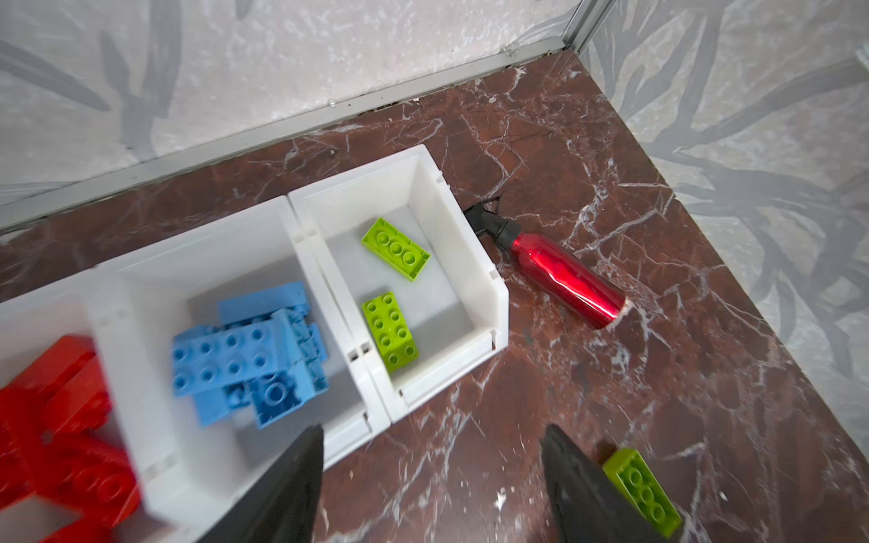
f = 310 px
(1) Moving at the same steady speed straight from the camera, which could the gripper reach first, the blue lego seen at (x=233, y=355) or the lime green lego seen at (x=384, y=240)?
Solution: The blue lego
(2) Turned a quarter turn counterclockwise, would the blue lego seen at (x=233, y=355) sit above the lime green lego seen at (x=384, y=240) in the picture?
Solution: No
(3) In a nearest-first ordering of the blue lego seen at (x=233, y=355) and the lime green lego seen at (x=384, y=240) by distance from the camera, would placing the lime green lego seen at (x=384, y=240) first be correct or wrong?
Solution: Wrong
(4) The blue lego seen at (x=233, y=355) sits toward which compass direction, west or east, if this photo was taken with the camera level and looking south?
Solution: East
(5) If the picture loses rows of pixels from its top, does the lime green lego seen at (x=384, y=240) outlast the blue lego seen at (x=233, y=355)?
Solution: No
